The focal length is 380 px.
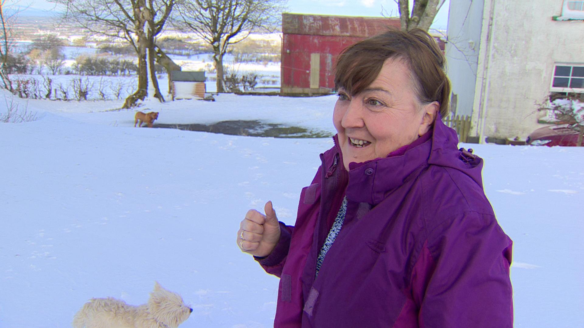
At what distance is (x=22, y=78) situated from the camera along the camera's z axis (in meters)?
19.4

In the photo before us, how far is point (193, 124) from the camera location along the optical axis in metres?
14.9

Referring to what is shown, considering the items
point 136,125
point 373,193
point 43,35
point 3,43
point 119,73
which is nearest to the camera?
point 373,193

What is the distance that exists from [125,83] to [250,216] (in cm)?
2839

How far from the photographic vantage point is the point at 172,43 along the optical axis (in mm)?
43594

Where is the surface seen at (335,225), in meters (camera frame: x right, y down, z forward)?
(0.15, 0.21, 1.31)

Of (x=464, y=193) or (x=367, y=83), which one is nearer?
(x=464, y=193)

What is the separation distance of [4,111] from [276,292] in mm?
10002

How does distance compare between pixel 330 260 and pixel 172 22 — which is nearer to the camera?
pixel 330 260

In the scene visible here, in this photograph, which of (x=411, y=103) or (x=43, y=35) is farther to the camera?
(x=43, y=35)

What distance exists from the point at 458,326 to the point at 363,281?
10.0 inches

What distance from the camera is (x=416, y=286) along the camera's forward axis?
981mm

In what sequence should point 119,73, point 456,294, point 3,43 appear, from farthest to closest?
point 119,73 → point 3,43 → point 456,294

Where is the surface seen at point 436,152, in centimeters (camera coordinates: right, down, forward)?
(41, -3, 109)

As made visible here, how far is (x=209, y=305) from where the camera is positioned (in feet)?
8.51

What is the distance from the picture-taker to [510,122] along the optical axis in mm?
11891

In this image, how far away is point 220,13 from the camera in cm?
2730

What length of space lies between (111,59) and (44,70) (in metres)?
7.33

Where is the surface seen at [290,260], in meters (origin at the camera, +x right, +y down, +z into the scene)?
(0.00, 0.35, 1.40)

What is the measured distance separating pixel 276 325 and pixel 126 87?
86.3 feet

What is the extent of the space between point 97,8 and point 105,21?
0.68 m

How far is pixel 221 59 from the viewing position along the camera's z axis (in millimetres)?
26562

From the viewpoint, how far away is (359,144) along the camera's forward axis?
128cm
